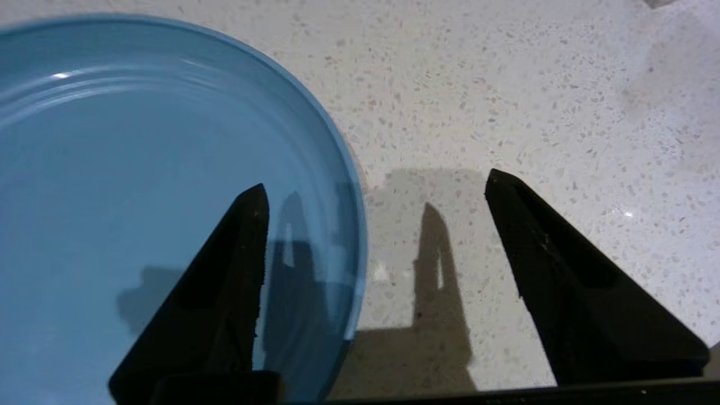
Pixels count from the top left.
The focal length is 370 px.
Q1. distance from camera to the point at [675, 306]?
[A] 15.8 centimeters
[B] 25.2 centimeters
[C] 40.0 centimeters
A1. A

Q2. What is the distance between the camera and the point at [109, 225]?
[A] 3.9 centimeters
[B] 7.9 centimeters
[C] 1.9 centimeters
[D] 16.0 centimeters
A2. D

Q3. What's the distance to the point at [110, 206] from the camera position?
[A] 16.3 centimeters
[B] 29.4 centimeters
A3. A

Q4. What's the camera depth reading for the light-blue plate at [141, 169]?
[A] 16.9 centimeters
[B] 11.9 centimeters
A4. A

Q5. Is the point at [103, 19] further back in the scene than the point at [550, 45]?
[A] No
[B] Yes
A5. A

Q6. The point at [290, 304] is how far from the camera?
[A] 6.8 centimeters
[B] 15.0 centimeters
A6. B

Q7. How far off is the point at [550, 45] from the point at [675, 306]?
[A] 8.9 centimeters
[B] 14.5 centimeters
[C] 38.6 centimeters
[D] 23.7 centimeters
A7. B

